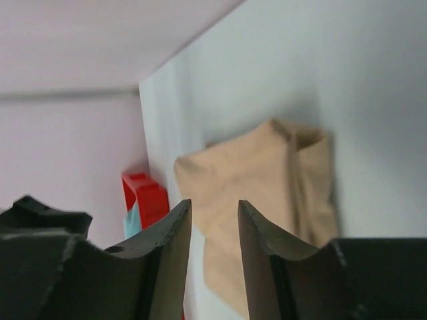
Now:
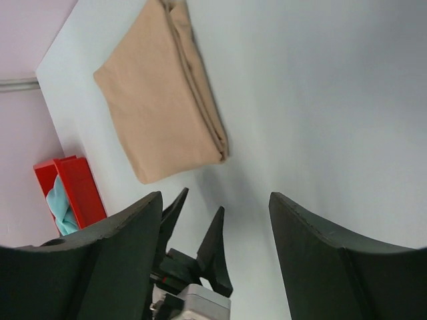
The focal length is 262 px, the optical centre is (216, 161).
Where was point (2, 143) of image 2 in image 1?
[99, 148]
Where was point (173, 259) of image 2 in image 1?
out of view
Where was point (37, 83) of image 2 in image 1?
[138, 93]
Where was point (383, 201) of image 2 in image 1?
out of view
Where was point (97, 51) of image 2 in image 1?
[195, 108]
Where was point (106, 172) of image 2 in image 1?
hidden
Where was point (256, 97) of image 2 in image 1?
out of view
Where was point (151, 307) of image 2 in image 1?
out of view
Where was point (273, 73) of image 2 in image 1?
out of view
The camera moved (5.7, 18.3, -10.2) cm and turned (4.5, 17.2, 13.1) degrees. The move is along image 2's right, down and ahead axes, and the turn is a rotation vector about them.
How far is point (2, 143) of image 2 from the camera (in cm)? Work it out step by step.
Same point in image 1: (99, 148)
Lens distortion: small
Without the rotation = (99, 148) rotated by (-4.5, -17.2, -13.1) degrees = (-11, 211)
Shift in y = 211 - 143 = 68 px
Pixels from centre = 211 - 161 = 50 px
Depth = (focal length * move down - pixels from centre * move ahead) / shift = (262 * 18.3 - 50 * (-10.2)) / 68 = (4794.6 - (-510)) / 68 = 5304.6 / 68 = 78.0 cm
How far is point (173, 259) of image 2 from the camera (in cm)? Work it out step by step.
Same point in image 1: out of view, so can't triangulate
Estimated depth ~ 27.6 cm
